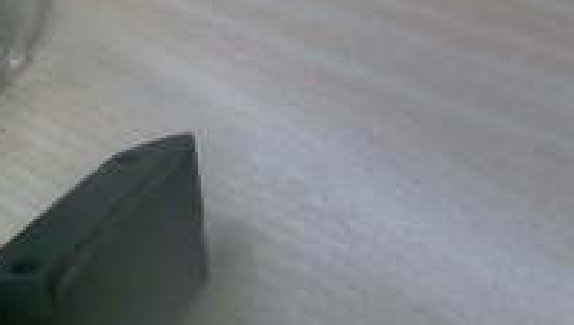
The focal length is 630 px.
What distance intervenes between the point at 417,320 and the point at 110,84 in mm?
79

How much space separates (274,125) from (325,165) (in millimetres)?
14

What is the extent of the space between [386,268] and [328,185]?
0.02 meters

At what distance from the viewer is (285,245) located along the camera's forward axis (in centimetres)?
11.6

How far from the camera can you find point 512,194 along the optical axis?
111 millimetres

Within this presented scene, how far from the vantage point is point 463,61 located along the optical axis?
0.407 ft

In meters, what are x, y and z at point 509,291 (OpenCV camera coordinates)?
(0.038, 0.022, 0.104)

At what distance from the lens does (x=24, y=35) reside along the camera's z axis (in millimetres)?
146

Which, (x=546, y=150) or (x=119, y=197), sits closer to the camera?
(x=119, y=197)

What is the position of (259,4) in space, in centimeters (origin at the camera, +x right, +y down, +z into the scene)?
(-0.6, -3.5, 13.9)

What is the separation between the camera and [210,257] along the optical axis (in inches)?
4.65

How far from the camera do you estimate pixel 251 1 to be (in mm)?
140

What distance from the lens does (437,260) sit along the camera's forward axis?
0.11 meters

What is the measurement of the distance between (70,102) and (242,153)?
39 mm

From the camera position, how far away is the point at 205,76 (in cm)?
13.4

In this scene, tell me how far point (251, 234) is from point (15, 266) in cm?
5.3

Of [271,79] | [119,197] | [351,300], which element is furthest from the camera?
[271,79]

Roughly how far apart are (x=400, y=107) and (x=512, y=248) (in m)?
0.04

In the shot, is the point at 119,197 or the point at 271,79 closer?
the point at 119,197

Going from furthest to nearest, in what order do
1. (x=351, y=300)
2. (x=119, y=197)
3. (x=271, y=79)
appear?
(x=271, y=79)
(x=351, y=300)
(x=119, y=197)

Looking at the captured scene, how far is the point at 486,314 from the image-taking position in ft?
0.34

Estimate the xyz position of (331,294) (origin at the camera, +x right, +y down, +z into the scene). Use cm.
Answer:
(0.8, 2.3, 11.0)

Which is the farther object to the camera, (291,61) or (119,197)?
(291,61)
